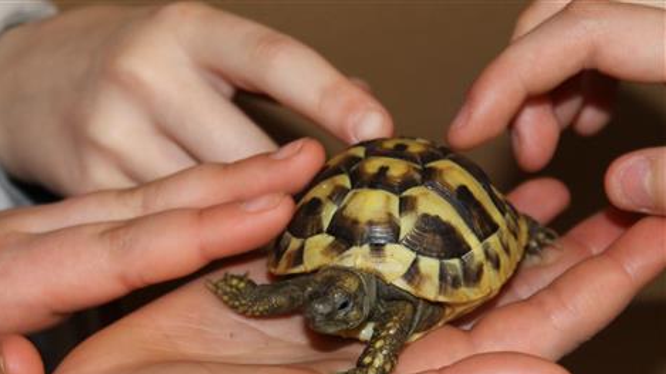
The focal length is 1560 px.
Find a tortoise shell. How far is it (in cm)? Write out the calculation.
Pixel: (408, 223)
Edges: (297, 206), (527, 238)
Apparent span = sqrt((527 - 297)**2 + (238 - 206)**2) = 232 px
True span ~ 5.4 cm
Distance from the camera = focal length * true span / apparent span = 1560 * 5.4 / 232 = 36.3 cm
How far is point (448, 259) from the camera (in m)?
0.361
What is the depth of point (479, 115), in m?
0.365
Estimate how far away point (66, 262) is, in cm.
34.3
